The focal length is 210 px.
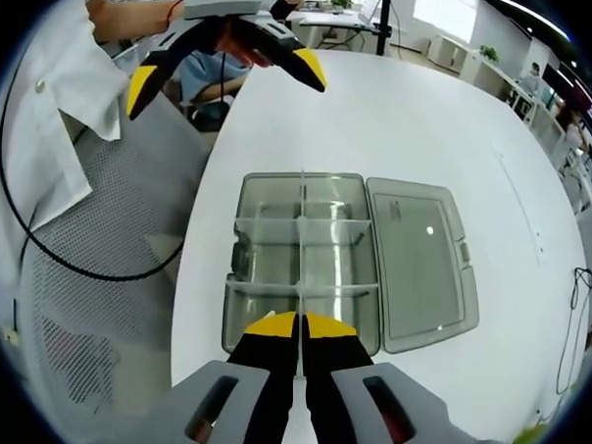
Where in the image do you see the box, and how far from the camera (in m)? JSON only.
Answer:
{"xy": [266, 266], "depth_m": 0.197}

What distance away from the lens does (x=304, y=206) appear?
223mm

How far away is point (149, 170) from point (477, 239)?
416 millimetres

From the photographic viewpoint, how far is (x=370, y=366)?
0.057 m

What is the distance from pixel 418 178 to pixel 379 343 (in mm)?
216

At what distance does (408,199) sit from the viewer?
196 mm

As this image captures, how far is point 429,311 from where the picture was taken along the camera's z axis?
0.479ft

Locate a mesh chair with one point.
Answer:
(95, 306)

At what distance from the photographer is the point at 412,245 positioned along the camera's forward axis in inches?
6.90

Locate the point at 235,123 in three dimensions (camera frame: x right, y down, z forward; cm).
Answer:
(-10.1, -16.3, 30.9)

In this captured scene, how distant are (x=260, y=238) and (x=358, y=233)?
3.61 inches

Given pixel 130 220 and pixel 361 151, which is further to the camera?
pixel 361 151

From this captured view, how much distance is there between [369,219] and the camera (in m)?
0.175

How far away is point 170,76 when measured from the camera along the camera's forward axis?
0.396 feet

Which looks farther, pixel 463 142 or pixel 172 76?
pixel 172 76

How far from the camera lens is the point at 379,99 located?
1.110 feet

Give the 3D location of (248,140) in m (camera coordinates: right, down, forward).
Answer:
(-0.071, -0.120, 0.285)

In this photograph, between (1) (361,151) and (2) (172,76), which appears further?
(2) (172,76)

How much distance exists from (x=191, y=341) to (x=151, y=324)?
47mm
